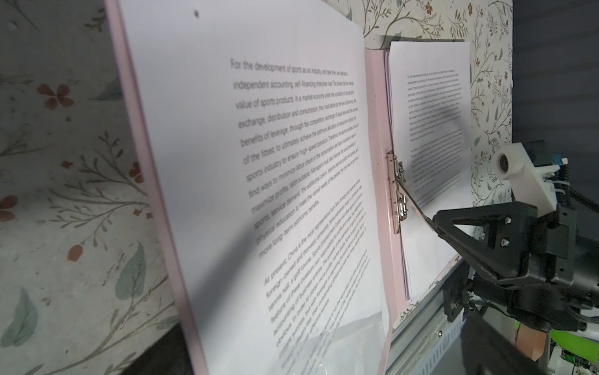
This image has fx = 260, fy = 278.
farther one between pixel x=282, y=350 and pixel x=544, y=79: Pixel x=544, y=79.
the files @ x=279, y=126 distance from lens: 13.1 cm.
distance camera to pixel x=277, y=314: 14.1 cm.
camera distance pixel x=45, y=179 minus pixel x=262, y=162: 2.1 cm.
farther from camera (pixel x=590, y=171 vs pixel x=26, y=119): Pixel x=590, y=171.
